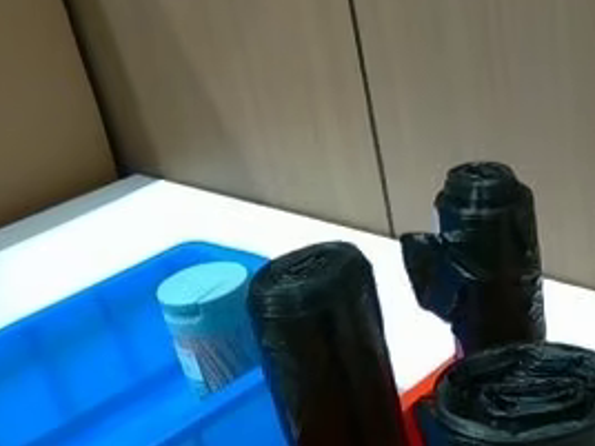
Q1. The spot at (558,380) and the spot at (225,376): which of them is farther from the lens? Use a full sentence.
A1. Between the spot at (558,380) and the spot at (225,376), the object deeper in the scene is the spot at (225,376).

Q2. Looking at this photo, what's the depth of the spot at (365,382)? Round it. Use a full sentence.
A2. The spot at (365,382) lies at roughly 28 cm from the camera.

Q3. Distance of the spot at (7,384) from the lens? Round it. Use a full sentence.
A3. The camera sees the spot at (7,384) at a depth of 51 cm.

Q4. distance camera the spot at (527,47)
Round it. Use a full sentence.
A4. The depth of the spot at (527,47) is 53 cm.

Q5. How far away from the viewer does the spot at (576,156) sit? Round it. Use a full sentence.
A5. The spot at (576,156) sits 53 cm from the camera.

